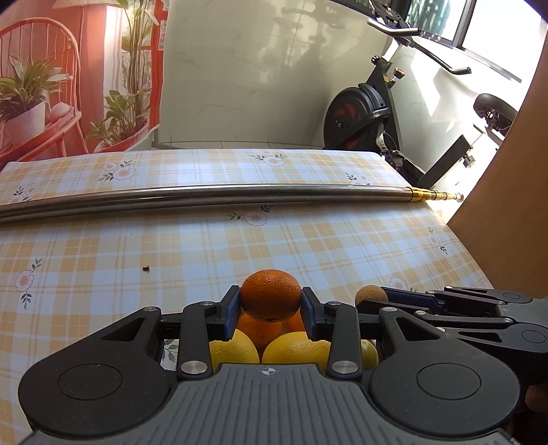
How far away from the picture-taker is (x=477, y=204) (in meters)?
0.41

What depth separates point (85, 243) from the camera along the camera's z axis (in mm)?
254

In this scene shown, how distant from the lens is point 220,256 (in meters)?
0.29

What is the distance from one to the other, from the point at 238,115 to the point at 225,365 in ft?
4.83

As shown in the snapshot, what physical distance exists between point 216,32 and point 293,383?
1380 mm

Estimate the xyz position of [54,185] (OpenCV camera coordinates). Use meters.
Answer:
(-0.348, -0.075, 0.304)

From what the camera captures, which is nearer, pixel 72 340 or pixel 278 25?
pixel 72 340

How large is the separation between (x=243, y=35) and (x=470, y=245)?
1.30 m

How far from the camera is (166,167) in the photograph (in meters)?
0.39

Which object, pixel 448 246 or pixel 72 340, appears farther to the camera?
pixel 448 246

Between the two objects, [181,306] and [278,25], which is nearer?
[181,306]

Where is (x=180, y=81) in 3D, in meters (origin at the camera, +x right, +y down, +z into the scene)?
(-0.449, -0.761, 1.085)

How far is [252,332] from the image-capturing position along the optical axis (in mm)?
201

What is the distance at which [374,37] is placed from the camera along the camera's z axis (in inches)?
45.07

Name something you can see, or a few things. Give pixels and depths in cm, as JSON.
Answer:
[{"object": "tablecloth", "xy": [137, 246], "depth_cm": 27.3}, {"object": "long metal pole", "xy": [206, 195], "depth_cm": 32.7}]

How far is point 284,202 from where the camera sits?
0.38 m

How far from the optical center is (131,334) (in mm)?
79

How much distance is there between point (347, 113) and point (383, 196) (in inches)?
38.56
